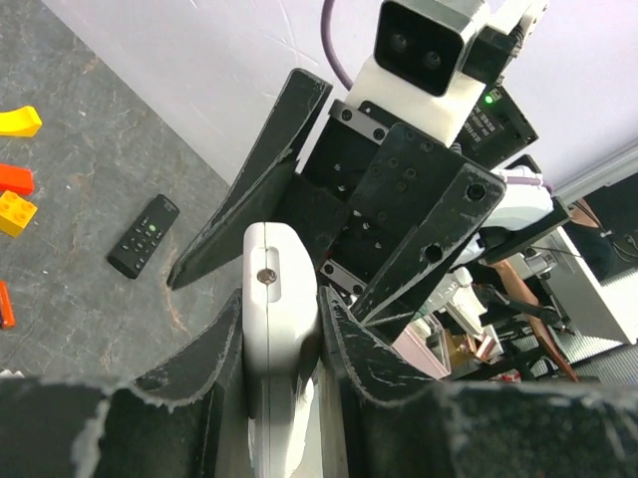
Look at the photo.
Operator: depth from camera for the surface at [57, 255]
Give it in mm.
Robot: 424 mm
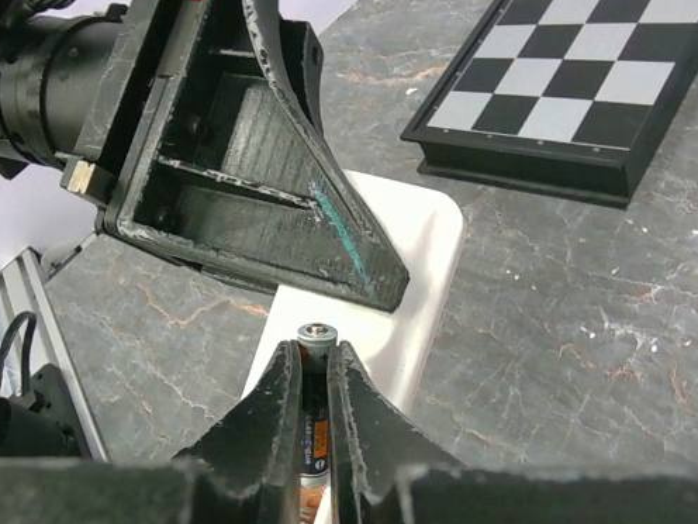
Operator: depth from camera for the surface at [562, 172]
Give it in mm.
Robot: 386 mm
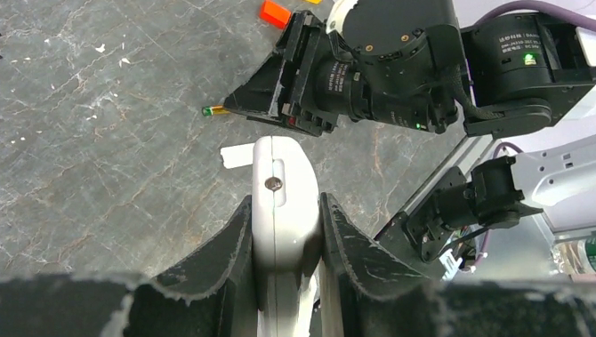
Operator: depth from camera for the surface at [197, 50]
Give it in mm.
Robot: 446 mm
